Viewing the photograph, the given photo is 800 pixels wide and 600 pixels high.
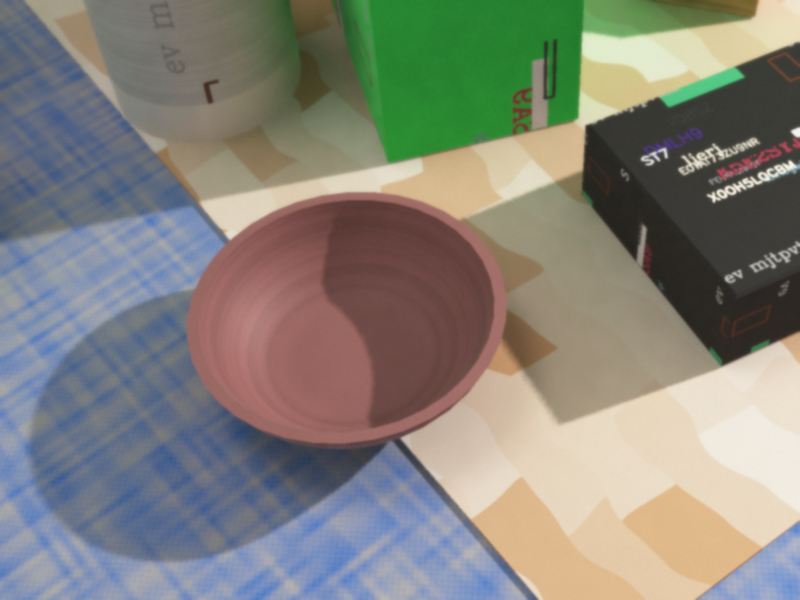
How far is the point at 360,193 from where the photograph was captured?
327 millimetres

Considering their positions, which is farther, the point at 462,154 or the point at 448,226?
the point at 462,154

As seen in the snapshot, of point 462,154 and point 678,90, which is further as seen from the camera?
point 462,154

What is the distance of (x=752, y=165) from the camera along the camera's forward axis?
1.035 ft

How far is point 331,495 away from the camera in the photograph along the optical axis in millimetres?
298

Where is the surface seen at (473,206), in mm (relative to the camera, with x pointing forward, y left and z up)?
(353, -21, 27)

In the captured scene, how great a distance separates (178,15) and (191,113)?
1.43 inches

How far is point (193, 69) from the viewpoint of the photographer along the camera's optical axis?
357mm

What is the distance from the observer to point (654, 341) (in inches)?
12.51

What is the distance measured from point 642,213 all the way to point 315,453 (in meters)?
0.105

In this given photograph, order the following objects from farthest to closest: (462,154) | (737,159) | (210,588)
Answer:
1. (462,154)
2. (737,159)
3. (210,588)

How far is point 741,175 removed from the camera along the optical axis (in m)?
0.313

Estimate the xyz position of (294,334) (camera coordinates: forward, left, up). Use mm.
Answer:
(323, 28, -9)

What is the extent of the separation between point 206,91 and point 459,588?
0.168 meters

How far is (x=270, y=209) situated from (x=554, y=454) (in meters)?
0.116

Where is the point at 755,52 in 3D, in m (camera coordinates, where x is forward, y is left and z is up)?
(0.385, -0.112, 0.078)

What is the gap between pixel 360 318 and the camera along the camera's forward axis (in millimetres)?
325

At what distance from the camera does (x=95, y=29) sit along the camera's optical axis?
36.3 centimetres

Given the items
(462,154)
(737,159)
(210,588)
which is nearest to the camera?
(210,588)

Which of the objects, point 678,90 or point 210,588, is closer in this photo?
point 210,588

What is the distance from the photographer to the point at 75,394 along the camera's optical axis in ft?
1.060

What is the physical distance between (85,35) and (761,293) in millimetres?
246
